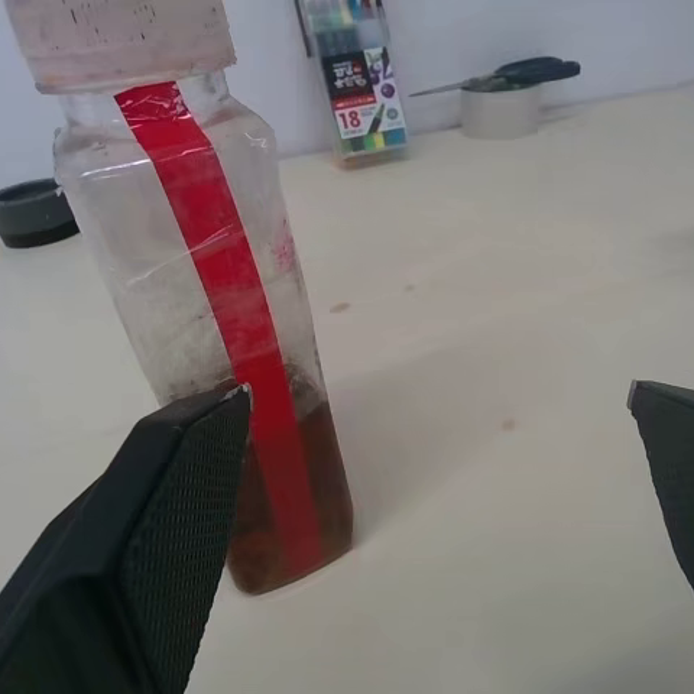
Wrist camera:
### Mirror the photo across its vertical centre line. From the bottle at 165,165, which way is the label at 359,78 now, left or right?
Left

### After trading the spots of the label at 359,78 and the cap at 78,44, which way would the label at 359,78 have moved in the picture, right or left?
Left

